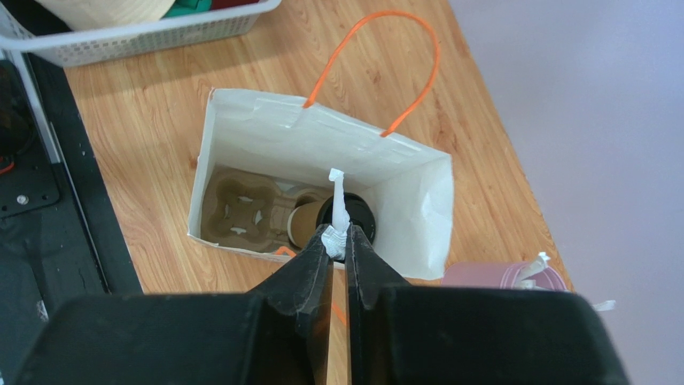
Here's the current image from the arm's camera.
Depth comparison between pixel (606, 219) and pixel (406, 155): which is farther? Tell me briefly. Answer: It would be pixel (606, 219).
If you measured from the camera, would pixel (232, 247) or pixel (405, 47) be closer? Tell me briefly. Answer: Pixel (232, 247) is in front.
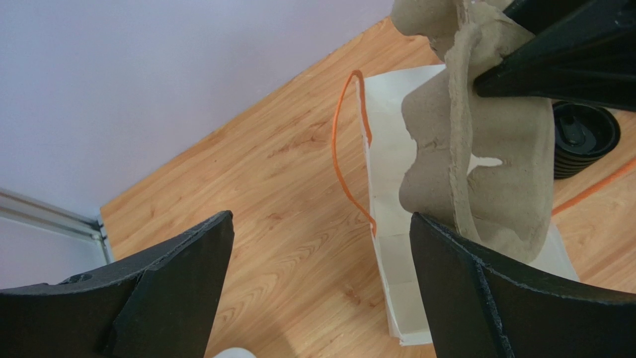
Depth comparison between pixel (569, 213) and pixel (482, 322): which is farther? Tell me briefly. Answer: It would be pixel (569, 213).
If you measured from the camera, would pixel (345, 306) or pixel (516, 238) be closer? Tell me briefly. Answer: Pixel (516, 238) is in front.
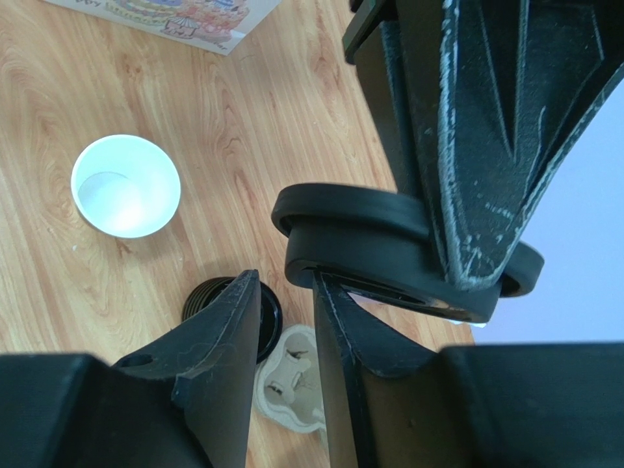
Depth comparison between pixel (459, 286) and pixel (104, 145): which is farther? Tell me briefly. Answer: It would be pixel (104, 145).
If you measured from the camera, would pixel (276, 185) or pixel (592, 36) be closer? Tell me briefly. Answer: Pixel (592, 36) is in front.
